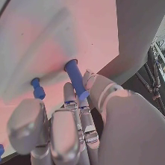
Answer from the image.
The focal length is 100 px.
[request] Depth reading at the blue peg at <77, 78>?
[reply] About 0.131 m.
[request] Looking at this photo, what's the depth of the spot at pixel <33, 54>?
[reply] Around 0.099 m.
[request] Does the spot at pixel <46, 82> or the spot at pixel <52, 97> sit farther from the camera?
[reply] The spot at pixel <52, 97> is the farther one.
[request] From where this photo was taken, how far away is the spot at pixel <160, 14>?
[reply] I'd estimate 0.166 m.
